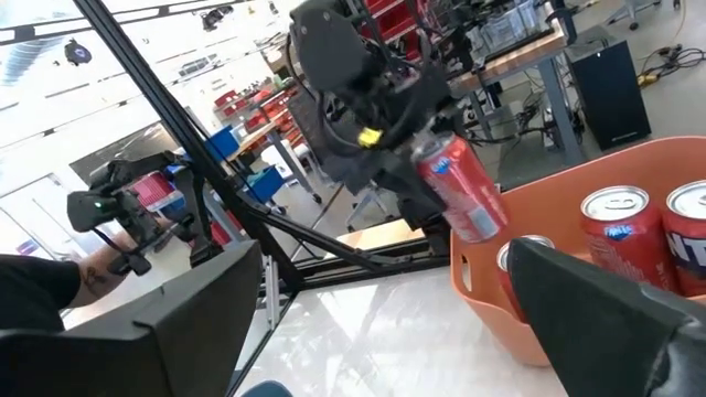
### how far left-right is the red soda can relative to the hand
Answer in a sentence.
The lateral move that lines the hand up with the red soda can is 9.6cm to the right.

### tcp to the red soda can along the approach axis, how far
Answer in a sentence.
For the fingertips to be even with the red soda can, the arm must advance 23.5cm.

